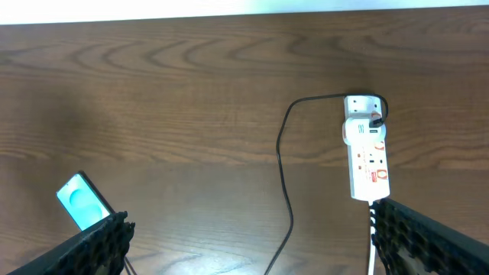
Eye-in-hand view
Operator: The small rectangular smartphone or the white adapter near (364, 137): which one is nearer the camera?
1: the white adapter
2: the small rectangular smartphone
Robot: 1
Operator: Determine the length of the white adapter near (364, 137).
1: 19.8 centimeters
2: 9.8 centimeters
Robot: 1
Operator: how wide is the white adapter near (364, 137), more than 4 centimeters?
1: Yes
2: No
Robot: 1
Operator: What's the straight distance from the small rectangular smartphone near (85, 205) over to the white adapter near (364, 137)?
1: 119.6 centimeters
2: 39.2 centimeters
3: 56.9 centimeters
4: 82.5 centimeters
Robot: 3
